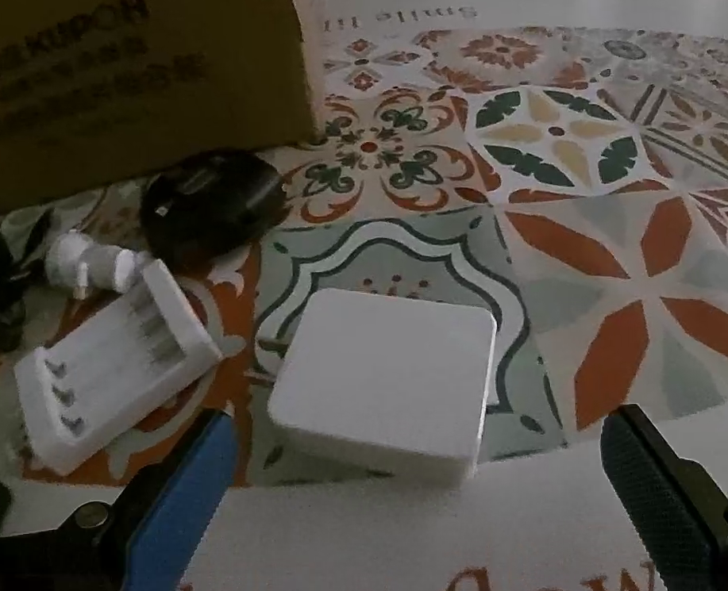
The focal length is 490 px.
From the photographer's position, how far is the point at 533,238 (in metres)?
0.173

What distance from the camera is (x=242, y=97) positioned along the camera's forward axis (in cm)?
20.2

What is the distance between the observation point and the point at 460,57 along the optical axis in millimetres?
273

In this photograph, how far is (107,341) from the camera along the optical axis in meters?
0.159

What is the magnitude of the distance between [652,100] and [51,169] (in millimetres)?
335

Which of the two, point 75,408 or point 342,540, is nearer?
point 342,540

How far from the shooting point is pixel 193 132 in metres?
0.214

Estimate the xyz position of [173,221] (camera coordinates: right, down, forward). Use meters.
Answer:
(-0.071, -0.027, 0.171)

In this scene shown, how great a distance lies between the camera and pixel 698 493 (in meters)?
0.067

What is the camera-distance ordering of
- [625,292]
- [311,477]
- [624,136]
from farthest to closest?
[624,136], [625,292], [311,477]

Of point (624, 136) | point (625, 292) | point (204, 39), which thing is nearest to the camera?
point (625, 292)

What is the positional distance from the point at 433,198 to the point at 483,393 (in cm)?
10.0

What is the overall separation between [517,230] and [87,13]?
7.87 inches

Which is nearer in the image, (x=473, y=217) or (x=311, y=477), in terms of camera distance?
(x=311, y=477)

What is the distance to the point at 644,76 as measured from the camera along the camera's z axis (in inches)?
9.69

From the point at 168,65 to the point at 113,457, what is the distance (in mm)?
157

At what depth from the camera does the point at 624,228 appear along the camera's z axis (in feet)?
0.560

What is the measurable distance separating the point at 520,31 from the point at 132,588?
1.179 ft

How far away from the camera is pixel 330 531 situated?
0.120 meters

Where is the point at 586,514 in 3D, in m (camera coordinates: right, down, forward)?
(0.058, 0.060, 0.112)

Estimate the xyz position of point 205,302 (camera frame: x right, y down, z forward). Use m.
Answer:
(-0.059, 0.003, 0.175)

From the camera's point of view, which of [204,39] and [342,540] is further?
[204,39]

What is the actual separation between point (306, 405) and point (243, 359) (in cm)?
4.7
